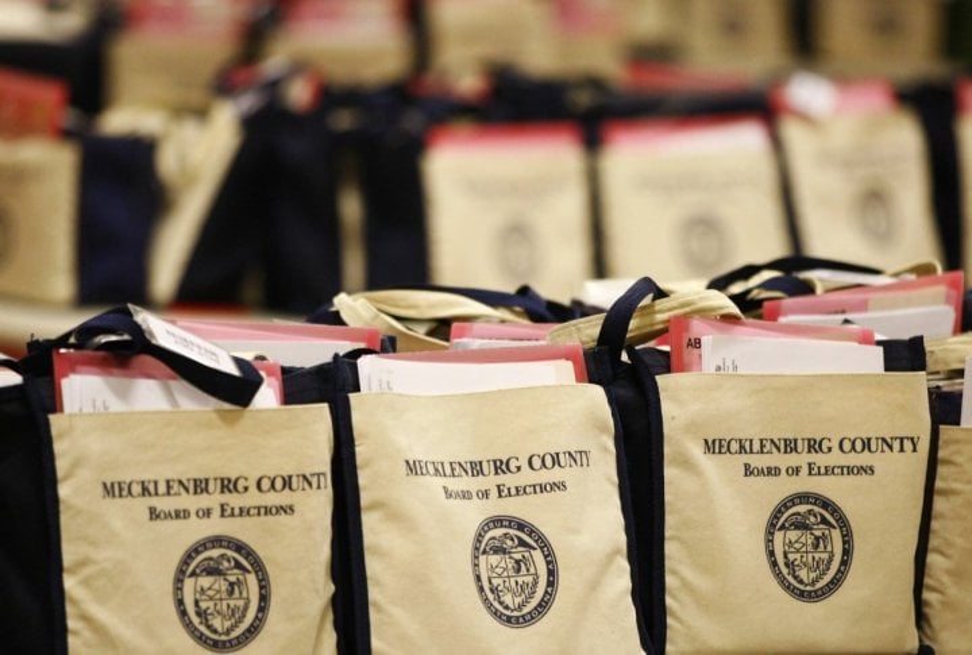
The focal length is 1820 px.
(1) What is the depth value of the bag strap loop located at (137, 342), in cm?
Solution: 185 centimeters.
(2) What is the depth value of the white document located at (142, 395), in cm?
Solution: 186 centimeters.
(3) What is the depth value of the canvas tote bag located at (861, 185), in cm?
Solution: 312 centimeters.
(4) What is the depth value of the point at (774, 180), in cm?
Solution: 311 centimeters.
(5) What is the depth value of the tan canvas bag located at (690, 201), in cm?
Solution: 310 centimeters.
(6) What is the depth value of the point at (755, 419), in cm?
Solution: 195 centimeters.
